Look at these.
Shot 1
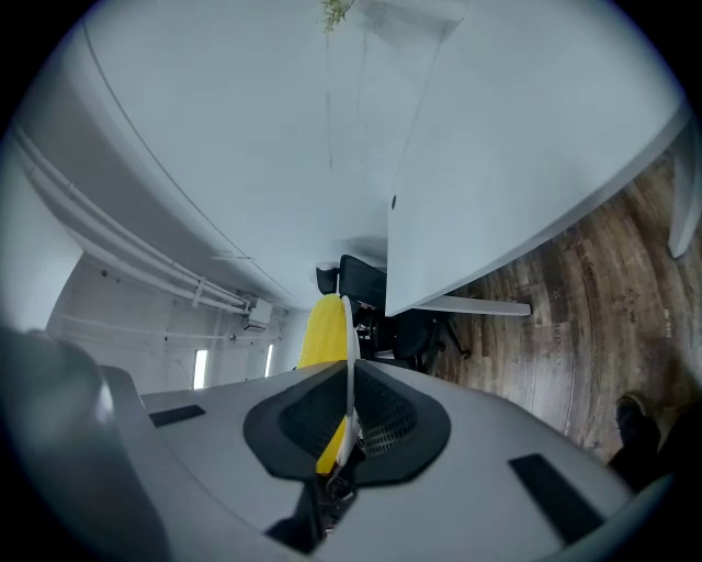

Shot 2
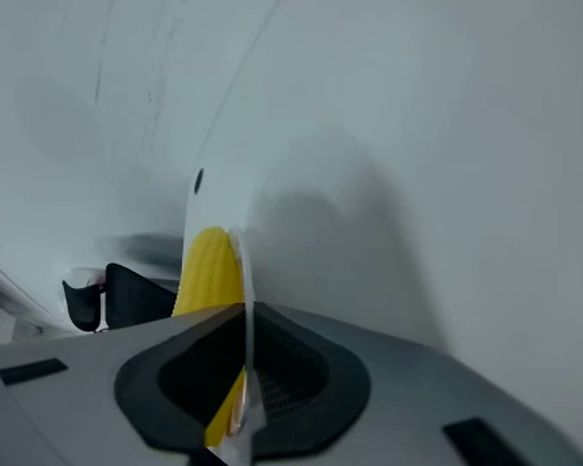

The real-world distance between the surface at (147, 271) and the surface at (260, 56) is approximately 124.1 cm.
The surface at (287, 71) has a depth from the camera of 19.1 cm.
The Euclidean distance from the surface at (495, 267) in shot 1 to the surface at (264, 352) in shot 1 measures 519.3 cm.
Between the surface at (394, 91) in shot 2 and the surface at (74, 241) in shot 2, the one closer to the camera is the surface at (394, 91) in shot 2.
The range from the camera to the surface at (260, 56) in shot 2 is 27.7 cm.
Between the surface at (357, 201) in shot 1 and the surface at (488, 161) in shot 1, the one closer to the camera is the surface at (488, 161) in shot 1.
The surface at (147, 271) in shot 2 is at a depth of 104.2 cm.
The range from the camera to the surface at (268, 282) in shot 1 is 279.5 cm.
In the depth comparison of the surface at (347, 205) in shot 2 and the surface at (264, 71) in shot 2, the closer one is the surface at (347, 205) in shot 2.
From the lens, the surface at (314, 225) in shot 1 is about 118.5 cm away.
